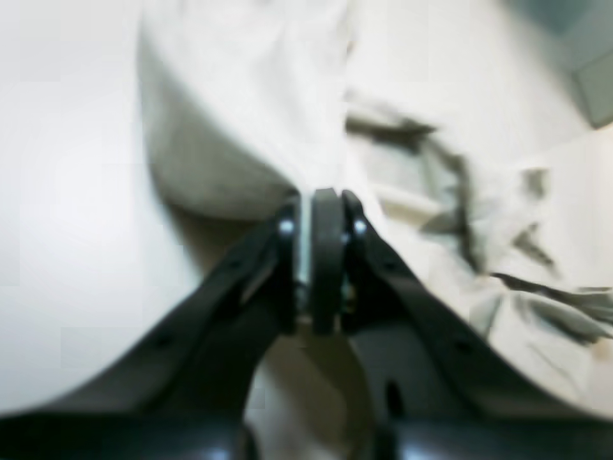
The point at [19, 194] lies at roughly 17 centimeters from the camera.
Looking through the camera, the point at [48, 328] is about 15 centimeters away.
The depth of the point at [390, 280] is 8 centimeters.
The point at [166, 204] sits 19 centimeters from the camera.
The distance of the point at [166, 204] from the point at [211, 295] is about 13 centimeters.
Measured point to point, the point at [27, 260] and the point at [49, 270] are 1 centimeter apart.
